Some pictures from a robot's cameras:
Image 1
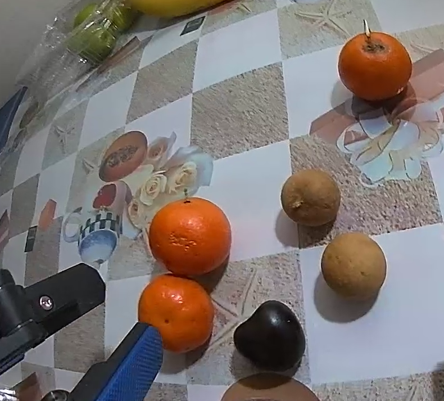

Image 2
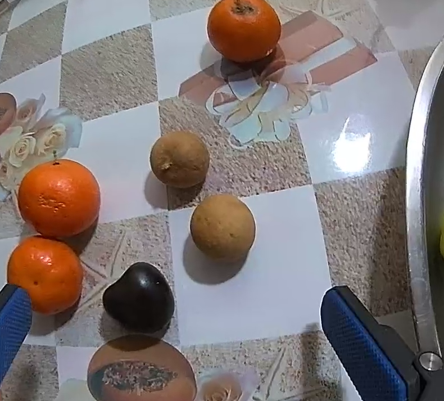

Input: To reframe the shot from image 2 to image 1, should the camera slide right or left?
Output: Left.
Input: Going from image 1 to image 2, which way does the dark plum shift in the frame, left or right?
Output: Left.
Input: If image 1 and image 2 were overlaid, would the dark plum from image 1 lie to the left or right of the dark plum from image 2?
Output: Right.
